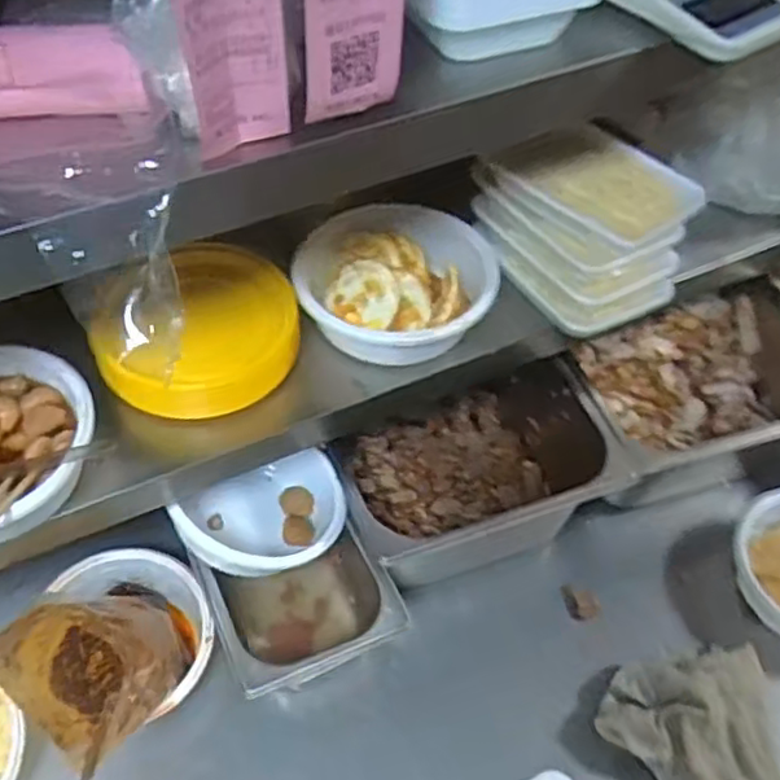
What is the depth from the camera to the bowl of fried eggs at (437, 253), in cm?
69.3
